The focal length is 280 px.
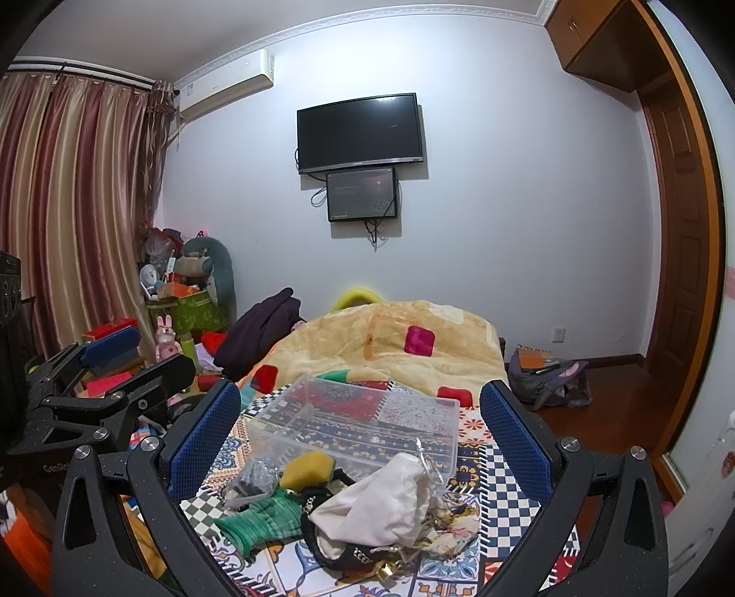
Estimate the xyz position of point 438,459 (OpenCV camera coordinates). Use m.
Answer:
(0.114, 0.223, 0.354)

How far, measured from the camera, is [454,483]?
30.7 cm

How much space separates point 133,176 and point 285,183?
127.1 cm

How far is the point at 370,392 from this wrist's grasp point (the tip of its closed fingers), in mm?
314

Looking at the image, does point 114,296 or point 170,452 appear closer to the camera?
point 170,452

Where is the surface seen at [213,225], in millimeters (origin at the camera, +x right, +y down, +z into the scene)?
(-1066, -579, 1832)

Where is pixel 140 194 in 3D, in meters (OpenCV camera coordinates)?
(-1.713, -0.862, 1.617)

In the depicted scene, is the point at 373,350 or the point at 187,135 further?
the point at 187,135

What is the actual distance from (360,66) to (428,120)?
1.965 feet

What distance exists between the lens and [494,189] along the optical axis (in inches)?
54.28

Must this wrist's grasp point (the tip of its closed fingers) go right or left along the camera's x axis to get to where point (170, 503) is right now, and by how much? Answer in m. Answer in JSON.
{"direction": "left", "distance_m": 0.045}

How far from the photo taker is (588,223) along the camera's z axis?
4.146 ft

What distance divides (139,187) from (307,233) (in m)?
1.486

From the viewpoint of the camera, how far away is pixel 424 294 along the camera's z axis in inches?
64.11

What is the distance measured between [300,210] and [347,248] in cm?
38.6

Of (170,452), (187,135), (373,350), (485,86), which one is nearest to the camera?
(170,452)

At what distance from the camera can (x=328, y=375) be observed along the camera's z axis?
0.707 m

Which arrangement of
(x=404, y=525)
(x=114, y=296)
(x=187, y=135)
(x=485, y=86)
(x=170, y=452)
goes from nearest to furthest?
(x=170, y=452) → (x=404, y=525) → (x=485, y=86) → (x=114, y=296) → (x=187, y=135)

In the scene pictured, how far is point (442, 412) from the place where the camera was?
1.296ft

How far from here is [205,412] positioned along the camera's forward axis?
0.271 feet

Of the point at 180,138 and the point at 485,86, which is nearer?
the point at 485,86

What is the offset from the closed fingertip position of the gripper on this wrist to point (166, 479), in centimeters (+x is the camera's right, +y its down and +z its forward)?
(-5.6, 1.4, -7.3)

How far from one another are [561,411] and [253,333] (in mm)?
1514

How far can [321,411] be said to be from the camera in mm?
470

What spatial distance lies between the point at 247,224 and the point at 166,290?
695 mm

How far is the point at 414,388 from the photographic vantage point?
657 mm

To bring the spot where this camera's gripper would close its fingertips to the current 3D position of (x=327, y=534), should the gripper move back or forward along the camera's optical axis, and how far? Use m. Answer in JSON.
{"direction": "forward", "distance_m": 0.067}
